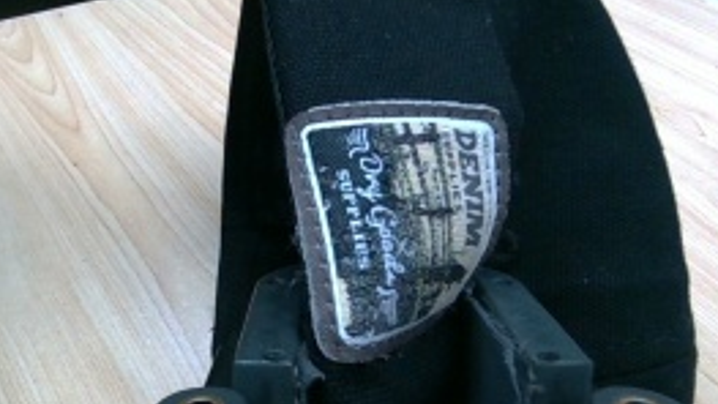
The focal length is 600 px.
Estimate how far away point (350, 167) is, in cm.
8.4
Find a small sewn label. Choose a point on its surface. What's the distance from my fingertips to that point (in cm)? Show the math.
Where the fingertips would meet: pixel (379, 309), depth ≈ 11.2 cm
Small sewn label: pixel (399, 165), depth ≈ 8.5 cm
Ahead = object depth - fingertip depth = 8.5 - 11.2 = -2.7 cm
Right of the fingertips ≈ 0.1 cm
Down from the fingertips ≈ -2.2 cm
Straight-line distance = √(ahead² + right² + down²) = √((-2.7)² + 0.1² + (-2.2)²) = 3.5 cm
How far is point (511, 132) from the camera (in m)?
0.09
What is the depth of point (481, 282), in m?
0.10
